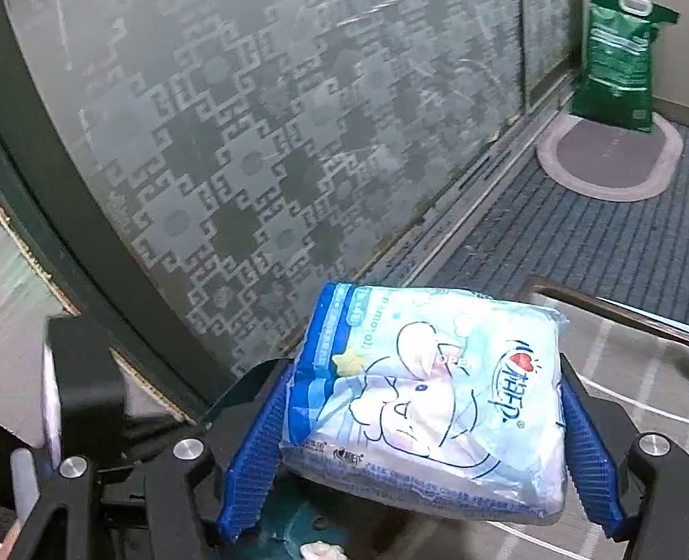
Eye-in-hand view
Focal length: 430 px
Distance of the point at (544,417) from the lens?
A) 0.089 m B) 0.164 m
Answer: A
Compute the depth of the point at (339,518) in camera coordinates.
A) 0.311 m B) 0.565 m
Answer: B
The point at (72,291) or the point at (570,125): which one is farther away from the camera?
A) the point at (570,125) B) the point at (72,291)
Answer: A
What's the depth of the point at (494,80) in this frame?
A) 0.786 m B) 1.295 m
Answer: A
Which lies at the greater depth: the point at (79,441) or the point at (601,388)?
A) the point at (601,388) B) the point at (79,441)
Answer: A
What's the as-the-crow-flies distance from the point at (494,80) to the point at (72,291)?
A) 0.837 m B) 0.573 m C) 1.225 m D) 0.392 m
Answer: A
